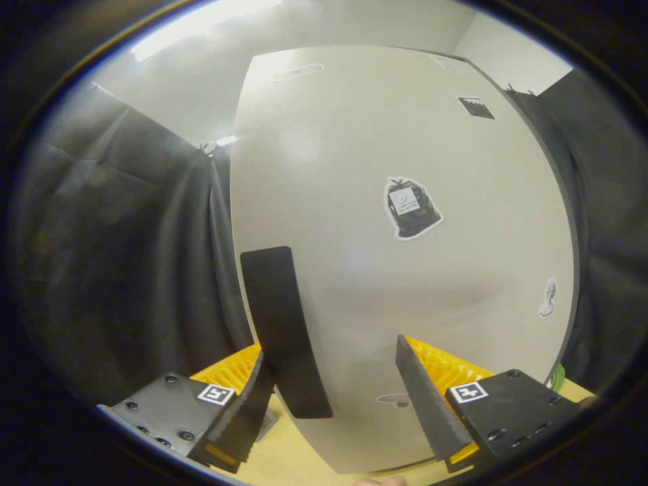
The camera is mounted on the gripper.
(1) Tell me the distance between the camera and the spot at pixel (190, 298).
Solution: 0.662 meters
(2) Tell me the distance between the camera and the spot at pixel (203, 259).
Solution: 0.766 meters
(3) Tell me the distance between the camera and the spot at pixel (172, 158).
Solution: 0.664 meters
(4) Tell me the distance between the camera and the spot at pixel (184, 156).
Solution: 0.738 meters
